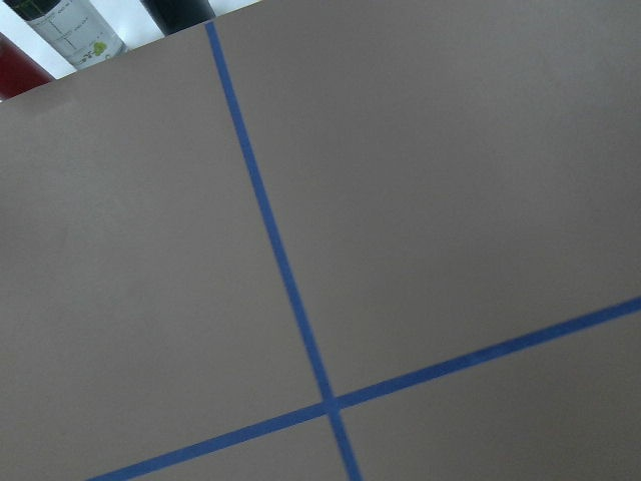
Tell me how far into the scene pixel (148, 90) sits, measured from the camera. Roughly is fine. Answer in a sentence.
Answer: Its depth is about 48 cm.
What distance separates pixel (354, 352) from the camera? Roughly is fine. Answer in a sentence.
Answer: The depth is 38 cm.
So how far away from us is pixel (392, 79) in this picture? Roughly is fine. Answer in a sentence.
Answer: It's roughly 44 cm from the lens.
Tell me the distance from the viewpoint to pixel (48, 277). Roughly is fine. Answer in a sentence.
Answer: I'd say 44 cm.
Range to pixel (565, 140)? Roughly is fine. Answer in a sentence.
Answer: The depth is 40 cm.
